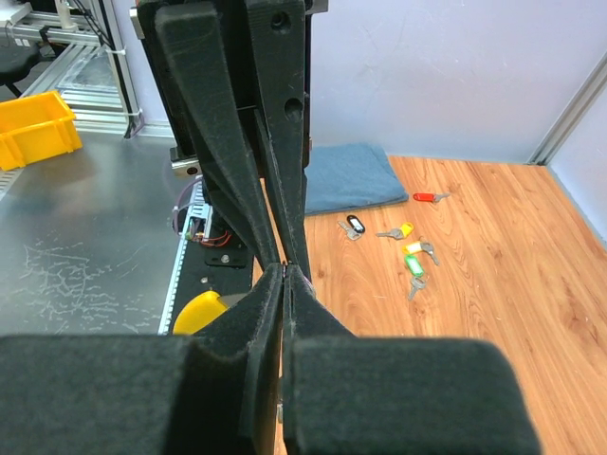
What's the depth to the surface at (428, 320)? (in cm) 59.4
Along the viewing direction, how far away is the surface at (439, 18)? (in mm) 711
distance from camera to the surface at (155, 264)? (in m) 0.611
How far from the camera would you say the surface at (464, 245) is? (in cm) 71.3
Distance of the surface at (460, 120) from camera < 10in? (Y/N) N
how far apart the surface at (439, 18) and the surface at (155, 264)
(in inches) 27.6
